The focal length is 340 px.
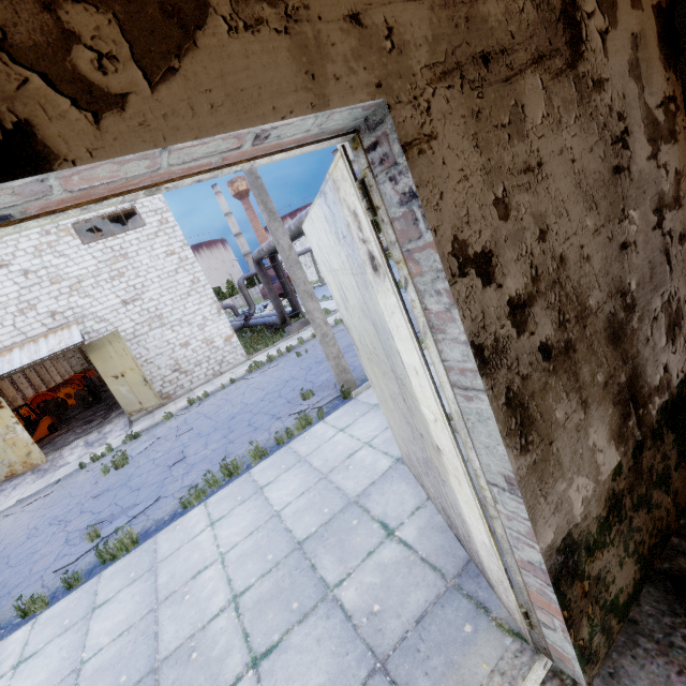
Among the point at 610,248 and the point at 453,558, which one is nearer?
the point at 610,248

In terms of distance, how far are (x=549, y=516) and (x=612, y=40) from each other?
318 centimetres

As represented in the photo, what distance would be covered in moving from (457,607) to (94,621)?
17.8ft

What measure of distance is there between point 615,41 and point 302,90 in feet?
8.37

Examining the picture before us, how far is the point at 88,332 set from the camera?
16203 mm

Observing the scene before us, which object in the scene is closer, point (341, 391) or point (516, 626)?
point (516, 626)

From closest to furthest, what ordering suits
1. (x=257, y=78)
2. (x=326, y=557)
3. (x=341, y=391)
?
(x=257, y=78) → (x=326, y=557) → (x=341, y=391)

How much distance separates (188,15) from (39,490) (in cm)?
1710

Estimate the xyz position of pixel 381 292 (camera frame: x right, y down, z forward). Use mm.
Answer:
(249, -333, 2244)

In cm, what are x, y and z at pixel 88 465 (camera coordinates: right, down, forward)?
(-967, 466, 1303)

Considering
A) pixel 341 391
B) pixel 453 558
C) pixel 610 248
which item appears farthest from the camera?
pixel 341 391

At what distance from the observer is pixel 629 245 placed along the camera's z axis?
99.2 inches

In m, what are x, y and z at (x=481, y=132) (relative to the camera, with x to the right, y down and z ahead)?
(0.70, -1.07, 1.74)

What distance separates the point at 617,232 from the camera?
2.43 meters

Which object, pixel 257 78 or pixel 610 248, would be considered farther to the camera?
pixel 610 248

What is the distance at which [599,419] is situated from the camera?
7.79ft

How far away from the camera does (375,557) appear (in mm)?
4188

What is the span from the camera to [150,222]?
17312mm

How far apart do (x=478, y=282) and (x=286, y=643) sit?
421 cm

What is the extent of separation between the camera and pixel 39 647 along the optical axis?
5129mm

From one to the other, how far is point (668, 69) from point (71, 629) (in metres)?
9.71

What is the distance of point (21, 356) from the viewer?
563 inches

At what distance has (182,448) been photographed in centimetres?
1053
